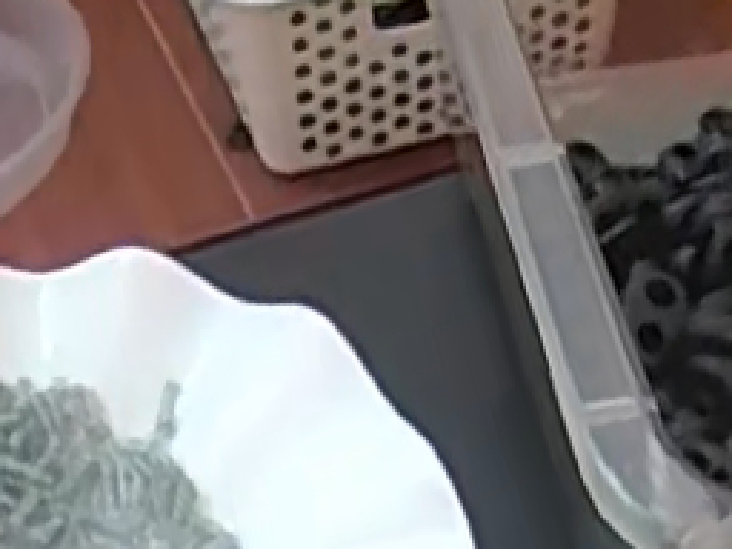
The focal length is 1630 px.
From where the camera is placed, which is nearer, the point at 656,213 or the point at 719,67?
the point at 656,213

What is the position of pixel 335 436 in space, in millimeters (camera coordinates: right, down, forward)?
(-6, 34, 344)

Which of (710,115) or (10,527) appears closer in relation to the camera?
(10,527)

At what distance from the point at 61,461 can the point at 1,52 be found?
21.26 inches

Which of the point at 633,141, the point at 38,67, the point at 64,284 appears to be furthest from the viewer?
the point at 38,67

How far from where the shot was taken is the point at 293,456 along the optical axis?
0.346 m

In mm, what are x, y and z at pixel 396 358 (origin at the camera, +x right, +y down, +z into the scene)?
(7, 20, 393)

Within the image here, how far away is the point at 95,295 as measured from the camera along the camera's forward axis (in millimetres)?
375

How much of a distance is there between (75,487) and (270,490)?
0.137 feet

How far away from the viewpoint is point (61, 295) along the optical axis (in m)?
0.377

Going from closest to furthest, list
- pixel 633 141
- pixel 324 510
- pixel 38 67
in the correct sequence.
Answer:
pixel 324 510, pixel 633 141, pixel 38 67

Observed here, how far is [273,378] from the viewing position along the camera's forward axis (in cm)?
35.7

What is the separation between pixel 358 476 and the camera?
33.6 centimetres

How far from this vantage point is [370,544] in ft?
1.064

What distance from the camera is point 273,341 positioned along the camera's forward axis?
14.22 inches

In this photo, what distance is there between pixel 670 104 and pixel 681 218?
10.8 centimetres

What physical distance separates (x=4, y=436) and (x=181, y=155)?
1.876 ft

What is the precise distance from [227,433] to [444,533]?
0.061 metres

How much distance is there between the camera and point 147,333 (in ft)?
1.210

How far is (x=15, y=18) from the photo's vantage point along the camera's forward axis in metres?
0.863

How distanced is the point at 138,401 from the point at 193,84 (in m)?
0.537

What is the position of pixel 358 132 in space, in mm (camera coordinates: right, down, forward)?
(-3, -66, 761)

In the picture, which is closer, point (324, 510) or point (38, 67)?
point (324, 510)
